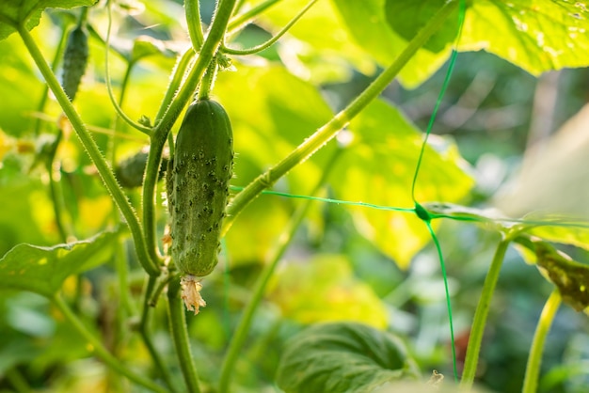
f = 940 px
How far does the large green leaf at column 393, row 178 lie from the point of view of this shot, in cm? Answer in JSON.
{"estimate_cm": 75.4}
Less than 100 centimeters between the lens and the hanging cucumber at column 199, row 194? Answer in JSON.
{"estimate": true}
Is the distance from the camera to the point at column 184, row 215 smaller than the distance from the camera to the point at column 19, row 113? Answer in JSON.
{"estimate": true}
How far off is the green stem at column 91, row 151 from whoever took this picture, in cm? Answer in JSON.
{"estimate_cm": 46.1}
